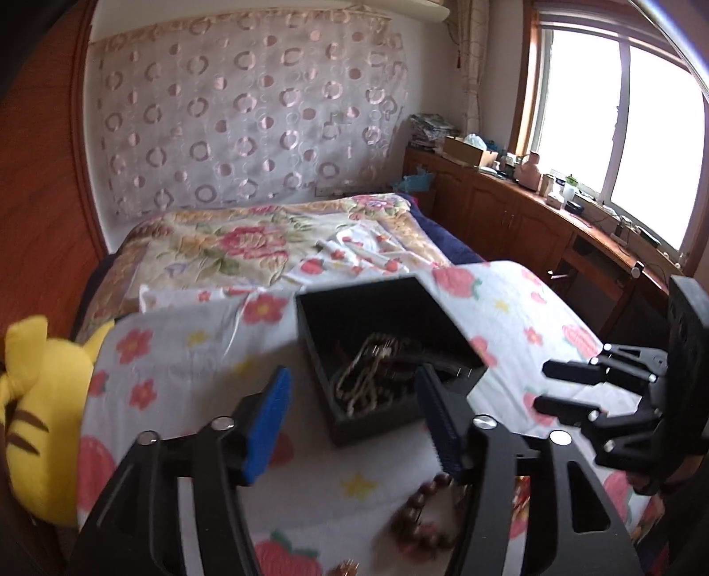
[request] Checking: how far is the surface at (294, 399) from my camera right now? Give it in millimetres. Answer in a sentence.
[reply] The range from the camera to the surface at (294, 399) is 222mm.
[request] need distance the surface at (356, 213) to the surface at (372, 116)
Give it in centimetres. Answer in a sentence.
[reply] The distance of the surface at (356, 213) from the surface at (372, 116) is about 109.2cm.
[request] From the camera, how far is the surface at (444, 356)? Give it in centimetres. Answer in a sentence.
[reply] The range from the camera to the surface at (444, 356) is 24.0cm.
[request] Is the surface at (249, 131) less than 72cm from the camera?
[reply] no
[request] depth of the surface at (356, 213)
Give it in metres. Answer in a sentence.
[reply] The estimated depth of the surface at (356, 213) from the camera is 1.230m.
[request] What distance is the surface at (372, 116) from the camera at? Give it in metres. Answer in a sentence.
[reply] Along the camera's viewing axis, the surface at (372, 116) is 1.701m out.
